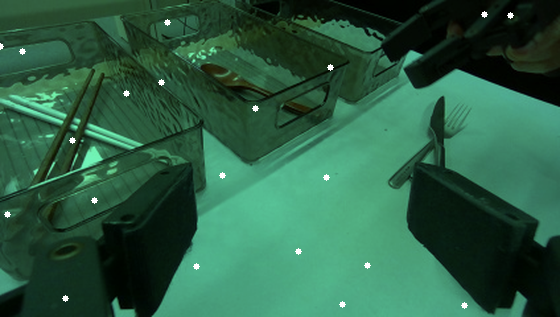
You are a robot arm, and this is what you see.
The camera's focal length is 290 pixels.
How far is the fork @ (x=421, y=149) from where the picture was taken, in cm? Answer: 34.1
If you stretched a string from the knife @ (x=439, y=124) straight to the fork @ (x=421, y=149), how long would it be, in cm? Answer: 5.9
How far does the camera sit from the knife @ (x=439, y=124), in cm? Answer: 37.2
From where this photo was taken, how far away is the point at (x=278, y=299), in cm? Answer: 20.6
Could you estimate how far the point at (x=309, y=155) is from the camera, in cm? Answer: 32.1
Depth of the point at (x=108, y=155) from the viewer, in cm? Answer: 28.7
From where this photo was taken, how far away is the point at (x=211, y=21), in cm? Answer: 45.9
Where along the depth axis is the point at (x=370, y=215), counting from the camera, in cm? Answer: 26.9
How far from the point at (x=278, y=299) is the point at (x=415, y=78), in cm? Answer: 19.7
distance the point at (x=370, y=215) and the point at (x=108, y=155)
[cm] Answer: 26.4
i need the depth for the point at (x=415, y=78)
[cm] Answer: 22.3
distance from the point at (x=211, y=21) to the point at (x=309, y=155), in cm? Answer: 29.4
